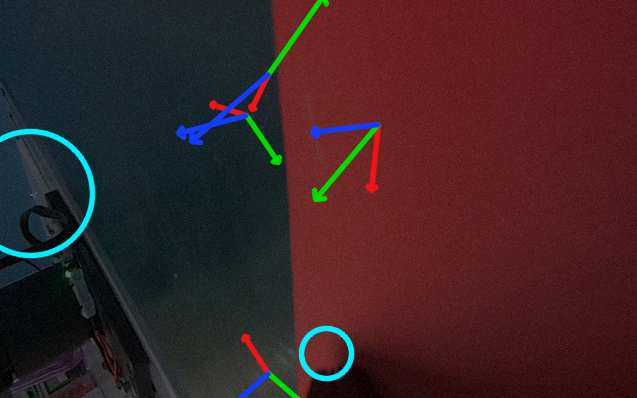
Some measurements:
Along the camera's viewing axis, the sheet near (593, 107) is 0.044m out.
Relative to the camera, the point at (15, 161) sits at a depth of 0.604m.
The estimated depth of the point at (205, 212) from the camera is 0.139m.
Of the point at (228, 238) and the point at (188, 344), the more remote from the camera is the point at (188, 344).
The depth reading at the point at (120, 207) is 0.231m.
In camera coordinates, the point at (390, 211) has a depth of 0.074m.
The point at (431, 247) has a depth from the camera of 0.070m.
